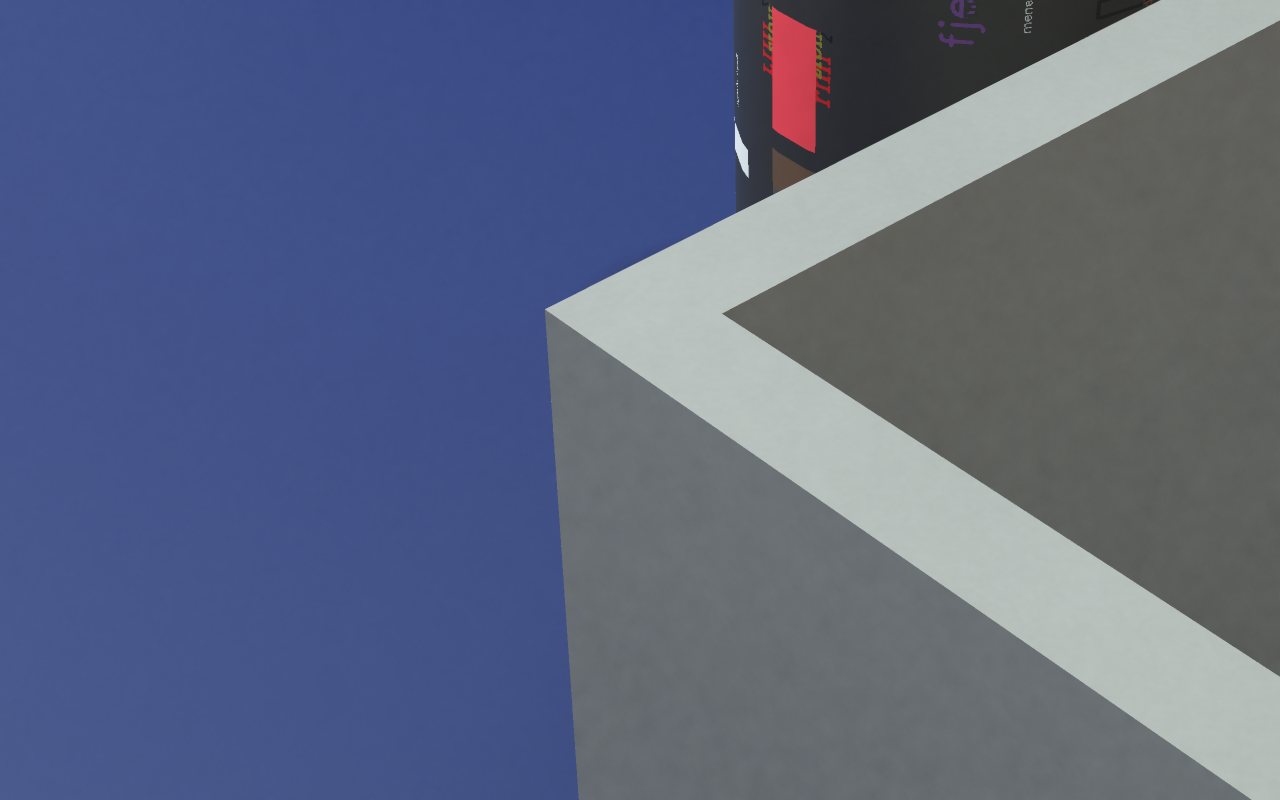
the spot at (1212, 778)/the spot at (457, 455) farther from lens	spot at (457, 455)
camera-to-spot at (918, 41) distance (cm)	30.3
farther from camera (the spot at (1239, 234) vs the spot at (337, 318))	spot at (337, 318)
